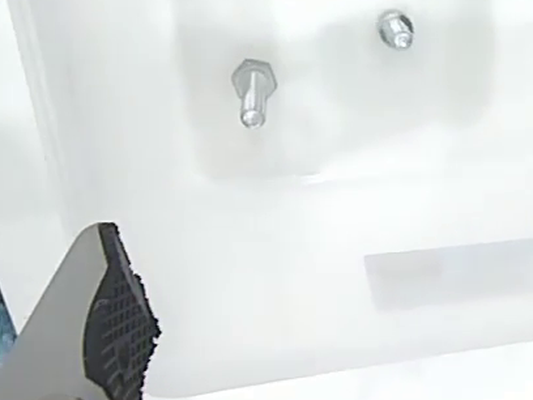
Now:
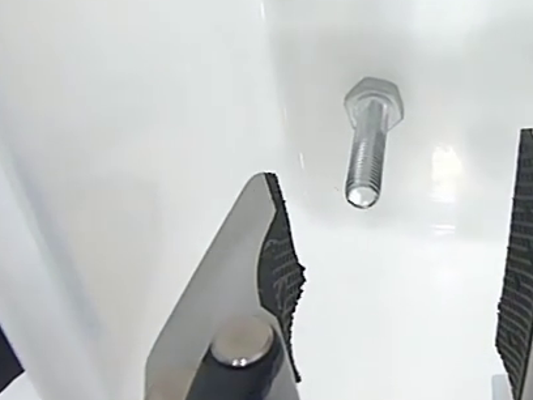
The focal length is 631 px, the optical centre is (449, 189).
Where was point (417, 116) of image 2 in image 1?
[287, 88]
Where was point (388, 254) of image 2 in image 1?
[276, 209]
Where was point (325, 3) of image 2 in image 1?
[212, 4]
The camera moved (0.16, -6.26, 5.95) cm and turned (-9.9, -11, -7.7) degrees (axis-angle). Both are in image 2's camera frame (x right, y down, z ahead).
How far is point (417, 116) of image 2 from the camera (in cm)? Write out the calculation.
Match in image 1: (287, 88)
Lens distortion: small
Without the rotation = (287, 88) rotated by (9.9, 11, 7.7) degrees = (430, -37)
Disparity in y = -37 − 116 = -153 px
Pixels from centre = -37 − 189 = -226 px
Depth = (focal length × move down − pixels from centre × move ahead) ÷ disparity = (631 × (-6.26) − (-226) × 5.95) ÷ (-153) = (-3950.06 − (-1344.7)) ÷ (-153) = -2605.36 ÷ (-153) = 17.0 cm
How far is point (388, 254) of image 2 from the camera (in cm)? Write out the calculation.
Match in image 1: (276, 209)
Lens distortion: small
Without the rotation = (276, 209) rotated by (9.9, 11, 7.7) degrees = (406, 86)
Disparity in y = 86 − 254 = -168 px
Pixels from centre = 86 − 189 = -103 px
Depth = (focal length × move down − pixels from centre × move ahead) ÷ disparity = (631 × (-6.26) − (-103) × 5.95) ÷ (-168) = (-3950.06 − (-612.85)) ÷ (-168) = -3337.21 ÷ (-168) = 19.9 cm
